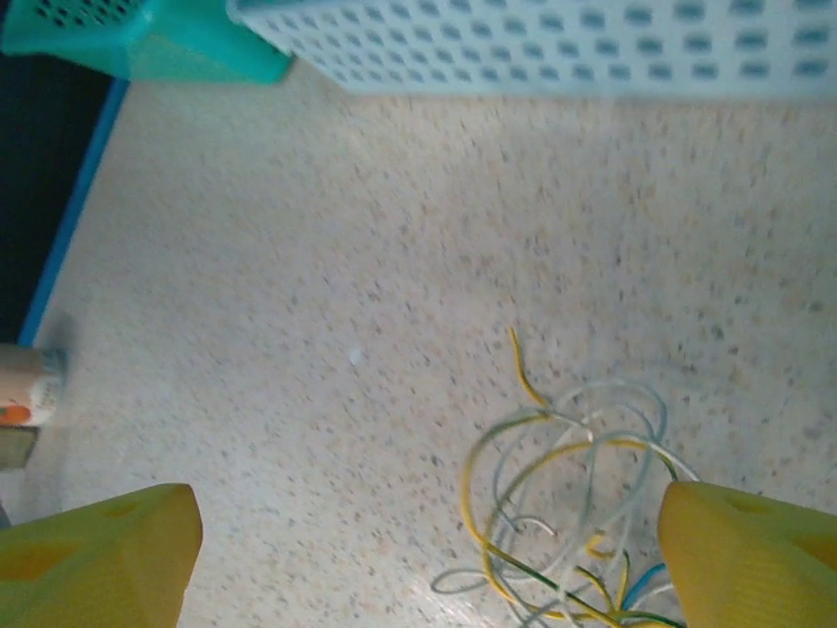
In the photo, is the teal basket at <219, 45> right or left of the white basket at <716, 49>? left
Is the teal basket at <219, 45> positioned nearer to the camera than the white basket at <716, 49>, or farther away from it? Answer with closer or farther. farther
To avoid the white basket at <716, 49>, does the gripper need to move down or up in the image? down
